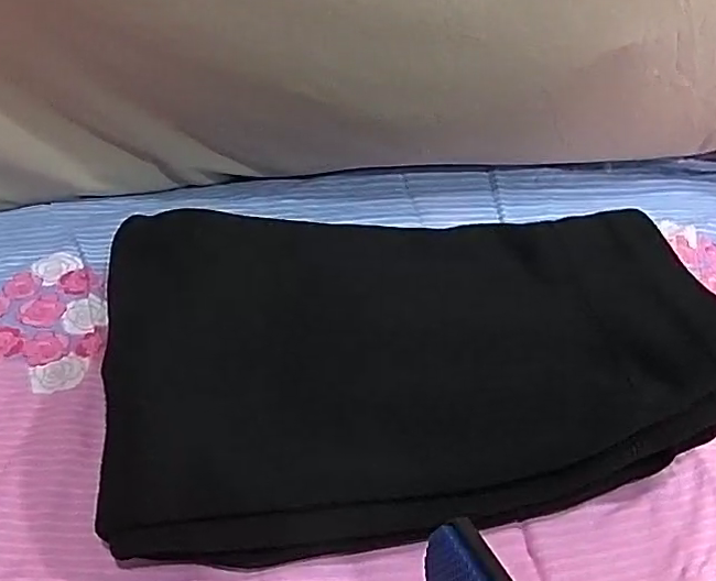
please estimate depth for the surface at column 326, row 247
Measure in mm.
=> The depth is 369 mm.
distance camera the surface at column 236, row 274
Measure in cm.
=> 34.6 cm.
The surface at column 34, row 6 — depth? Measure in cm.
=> About 34.2 cm.
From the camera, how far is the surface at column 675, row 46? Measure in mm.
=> I'd say 435 mm.
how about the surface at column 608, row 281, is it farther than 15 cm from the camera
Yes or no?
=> yes
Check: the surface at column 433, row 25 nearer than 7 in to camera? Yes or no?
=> no
